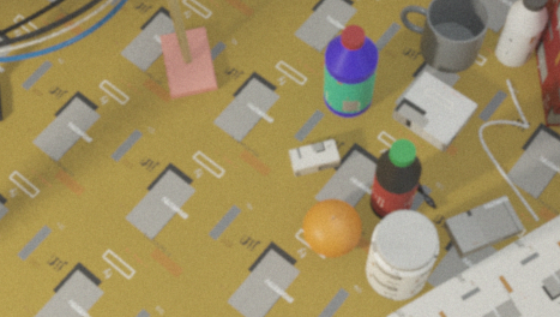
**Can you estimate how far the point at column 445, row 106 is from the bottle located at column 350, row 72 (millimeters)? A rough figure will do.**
165 mm

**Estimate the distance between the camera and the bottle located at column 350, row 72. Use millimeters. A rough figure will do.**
1102 mm

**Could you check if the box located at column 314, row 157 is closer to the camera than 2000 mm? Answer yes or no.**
yes

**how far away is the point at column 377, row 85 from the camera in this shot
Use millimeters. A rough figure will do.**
1232 mm

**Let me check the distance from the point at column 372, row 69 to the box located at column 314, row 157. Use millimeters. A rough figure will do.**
146 mm

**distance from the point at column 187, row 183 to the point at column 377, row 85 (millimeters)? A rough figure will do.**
304 mm

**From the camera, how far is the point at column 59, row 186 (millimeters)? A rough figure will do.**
1187 mm

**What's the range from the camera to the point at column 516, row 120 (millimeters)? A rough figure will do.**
1203 mm

